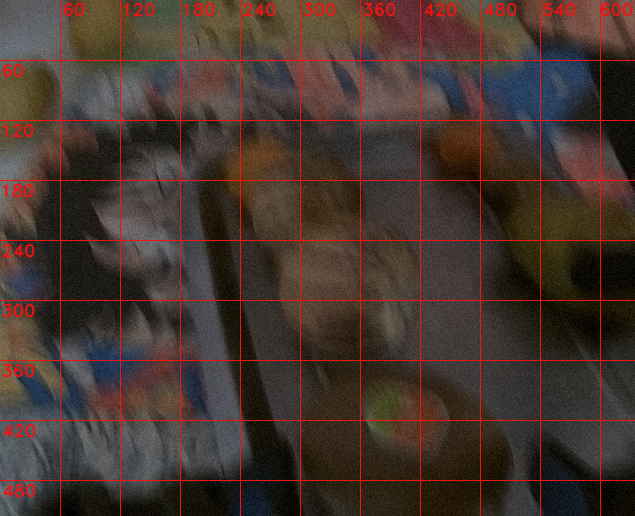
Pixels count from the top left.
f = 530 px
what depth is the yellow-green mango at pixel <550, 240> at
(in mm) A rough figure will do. 198 mm
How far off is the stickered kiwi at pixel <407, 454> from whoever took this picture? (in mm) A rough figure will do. 121 mm
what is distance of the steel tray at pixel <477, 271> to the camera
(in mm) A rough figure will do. 232 mm
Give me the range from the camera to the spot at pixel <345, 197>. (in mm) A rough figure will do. 219 mm
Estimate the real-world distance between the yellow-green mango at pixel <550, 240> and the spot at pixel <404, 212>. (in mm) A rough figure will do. 81 mm
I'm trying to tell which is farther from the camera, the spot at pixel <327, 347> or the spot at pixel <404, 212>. the spot at pixel <404, 212>
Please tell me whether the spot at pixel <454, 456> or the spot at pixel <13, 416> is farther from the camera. the spot at pixel <13, 416>
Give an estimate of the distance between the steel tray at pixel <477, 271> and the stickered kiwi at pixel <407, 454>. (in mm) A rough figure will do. 130 mm
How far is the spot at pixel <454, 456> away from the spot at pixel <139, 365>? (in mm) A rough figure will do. 128 mm
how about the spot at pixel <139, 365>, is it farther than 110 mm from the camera yes
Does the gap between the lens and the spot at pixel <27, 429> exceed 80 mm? yes
